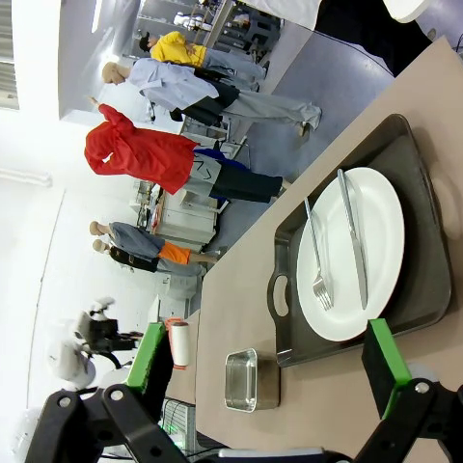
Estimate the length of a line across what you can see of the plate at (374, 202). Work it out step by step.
Actual size: about 25.3 cm
Edges: (331, 339), (369, 169)
Apparent size = sqrt((369 - 331)^2 + (339 - 169)^2) = 174 px
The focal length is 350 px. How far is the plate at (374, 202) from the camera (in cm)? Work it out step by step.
Distance from the camera = focal length * actual size / apparent size = 350 * 25.3 / 174 = 50.9 cm
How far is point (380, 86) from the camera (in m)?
1.928
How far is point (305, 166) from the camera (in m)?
2.711
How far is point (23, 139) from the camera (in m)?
3.954
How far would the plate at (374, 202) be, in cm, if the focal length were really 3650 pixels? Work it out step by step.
Distance from the camera = focal length * actual size / apparent size = 3650 * 25.3 / 174 = 530.7 cm
